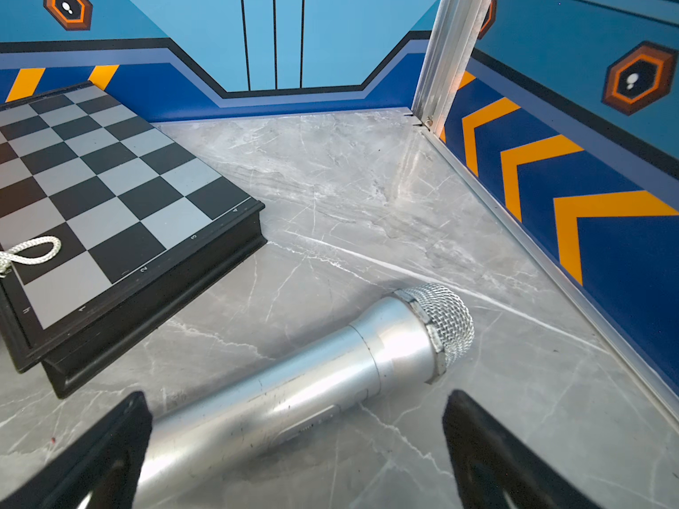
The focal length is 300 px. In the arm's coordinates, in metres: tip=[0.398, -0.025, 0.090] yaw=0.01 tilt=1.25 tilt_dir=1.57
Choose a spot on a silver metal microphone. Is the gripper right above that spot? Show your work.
Silver metal microphone: at (339, 368)
Spot straight below the gripper: (294, 463)
Gap right in the image ≈ 0.022 m
Gap up in the image ≈ 0.031 m
Image right, in the arm's axes = (cos(yaw), sin(yaw)) = (cos(0.01), sin(0.01)) = (1.000, 0.010)
Image up, in the arm's axes = (-sin(yaw), cos(yaw)) = (-0.010, 1.000)
Move = gap right × image right + gap up × image up = 0.022 × (1.000, 0.010) + 0.031 × (-0.010, 1.000) = (0.022, 0.031) m
New position = tip + move = (0.398, -0.025) + (0.022, 0.031) = (0.420, 0.006) m
Distance to move = √(0.022² + 0.031²) = 0.038 m
Lined up (within 0.02 m)? 0.038 ≥ 0.02, so no
